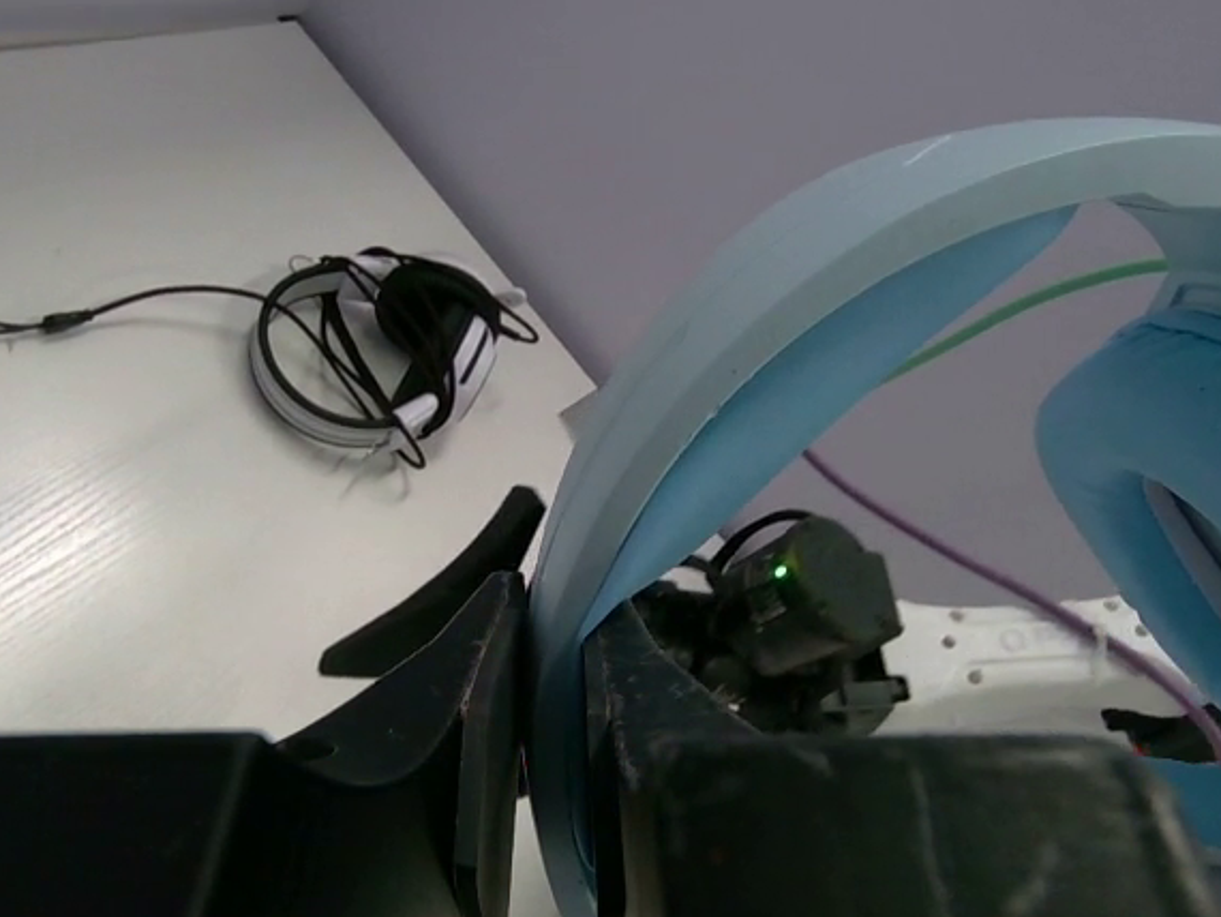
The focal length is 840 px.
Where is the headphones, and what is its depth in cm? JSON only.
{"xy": [431, 305], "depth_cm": 63.4}
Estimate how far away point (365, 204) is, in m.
0.76
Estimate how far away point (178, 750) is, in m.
0.03
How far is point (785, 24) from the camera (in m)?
0.66
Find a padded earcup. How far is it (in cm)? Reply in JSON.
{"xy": [1153, 431], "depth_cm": 15.3}
